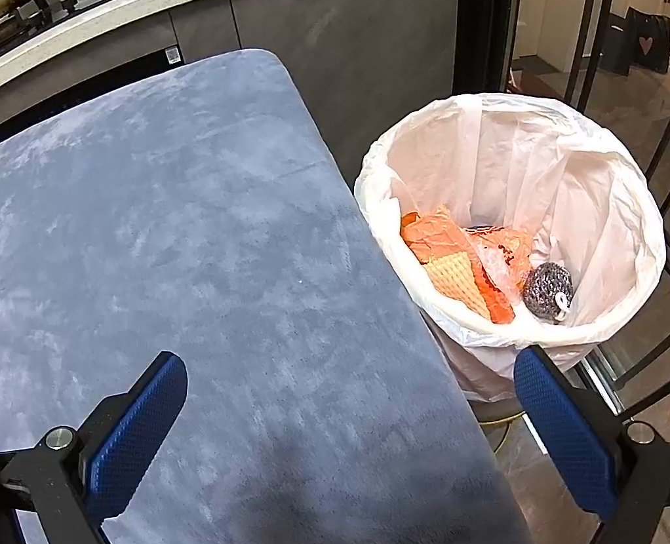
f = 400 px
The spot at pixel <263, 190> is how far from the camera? About 30.3 centimetres from the camera.
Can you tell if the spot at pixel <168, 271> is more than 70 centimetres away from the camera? No
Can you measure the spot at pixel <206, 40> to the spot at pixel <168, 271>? Around 61.9 centimetres, point to point.
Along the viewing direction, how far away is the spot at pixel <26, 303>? I'd say 25.6 centimetres.
